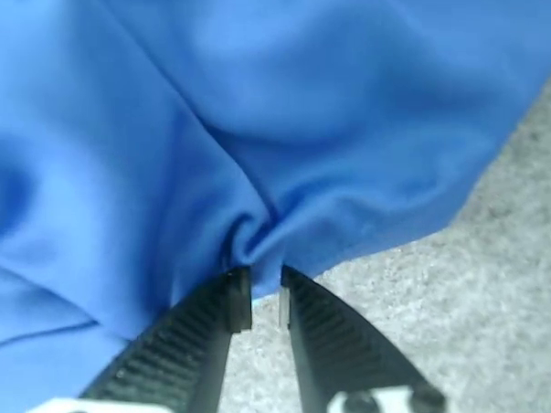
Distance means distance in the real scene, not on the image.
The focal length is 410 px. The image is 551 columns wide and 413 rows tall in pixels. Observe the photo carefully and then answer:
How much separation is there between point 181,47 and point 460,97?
0.067m

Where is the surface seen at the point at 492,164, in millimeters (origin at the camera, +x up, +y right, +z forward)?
(14, 69, 133)

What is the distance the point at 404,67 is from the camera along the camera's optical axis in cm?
9.8

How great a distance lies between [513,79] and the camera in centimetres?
10.0

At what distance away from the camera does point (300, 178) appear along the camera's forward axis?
110mm

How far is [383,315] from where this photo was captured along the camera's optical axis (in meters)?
0.154

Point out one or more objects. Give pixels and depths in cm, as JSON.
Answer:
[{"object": "bunched blue shirt", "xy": [212, 126], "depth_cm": 9.9}]

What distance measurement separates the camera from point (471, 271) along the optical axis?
148mm

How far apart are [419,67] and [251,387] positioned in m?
0.134

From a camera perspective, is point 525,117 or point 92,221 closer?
point 92,221

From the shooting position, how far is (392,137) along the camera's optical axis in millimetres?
107

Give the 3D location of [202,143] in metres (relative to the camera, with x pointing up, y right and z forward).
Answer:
(0.014, -0.017, 0.094)

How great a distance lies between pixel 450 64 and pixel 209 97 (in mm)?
57

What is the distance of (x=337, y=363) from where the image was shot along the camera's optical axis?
0.292 ft

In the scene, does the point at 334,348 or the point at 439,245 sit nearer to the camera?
the point at 334,348

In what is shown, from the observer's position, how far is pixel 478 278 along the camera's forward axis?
5.86 inches

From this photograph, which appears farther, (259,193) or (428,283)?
(428,283)

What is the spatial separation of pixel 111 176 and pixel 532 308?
15.6 centimetres
